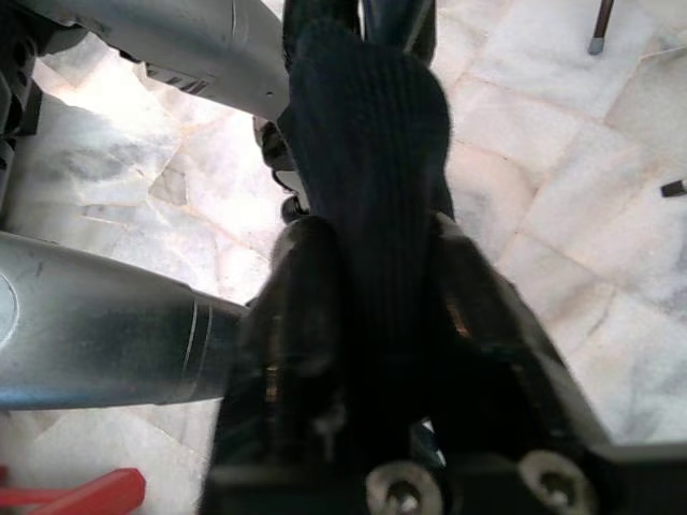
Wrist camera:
- Give the depth of the surface at 626,145 relative to the camera.
A: 55 cm
B: 37 cm
C: 81 cm
D: 25 cm
- C
- depth of the surface at 143,18
A: 16 cm
B: 52 cm
C: 29 cm
D: 94 cm
- C
- Can you tell how far the surface at 488,216 is from the camera?
A: 82 cm
B: 58 cm
- A
- how far away is the surface at 539,212 from the camera in this shot
A: 136 cm
B: 230 cm
C: 81 cm
- C
- Estimate the camera's range to the surface at 458,52.
A: 197 cm
B: 92 cm
C: 43 cm
- B
- Depth of the surface at 485,63 from the viewer?
A: 170 cm
B: 90 cm
- B
